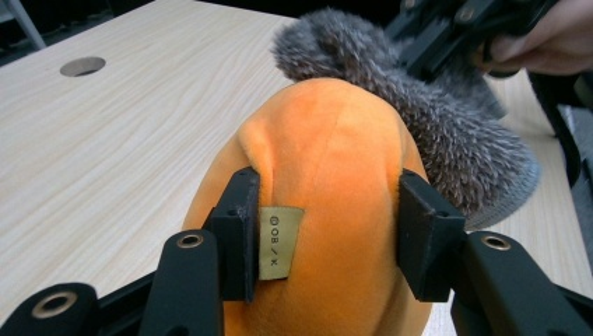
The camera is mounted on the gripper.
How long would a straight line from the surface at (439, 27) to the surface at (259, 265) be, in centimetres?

12.5

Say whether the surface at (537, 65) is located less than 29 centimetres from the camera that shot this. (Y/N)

Y.

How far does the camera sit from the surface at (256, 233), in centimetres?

8.5

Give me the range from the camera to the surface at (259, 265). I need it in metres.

0.085

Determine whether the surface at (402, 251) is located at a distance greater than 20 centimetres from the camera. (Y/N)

N.

